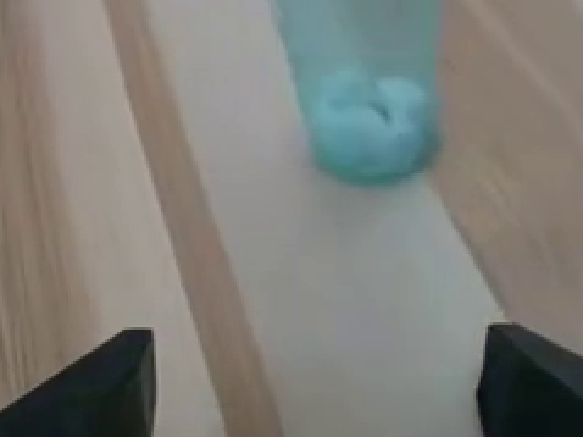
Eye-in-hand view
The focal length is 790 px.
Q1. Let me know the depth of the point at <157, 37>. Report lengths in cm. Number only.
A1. 16.2

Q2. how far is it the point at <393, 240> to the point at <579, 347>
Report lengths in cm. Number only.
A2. 3.1

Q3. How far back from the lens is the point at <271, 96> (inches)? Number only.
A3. 5.8

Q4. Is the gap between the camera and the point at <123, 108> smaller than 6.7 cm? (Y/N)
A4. N

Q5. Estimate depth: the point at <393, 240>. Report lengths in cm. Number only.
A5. 12.6

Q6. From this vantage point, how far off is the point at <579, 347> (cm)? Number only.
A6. 11.1

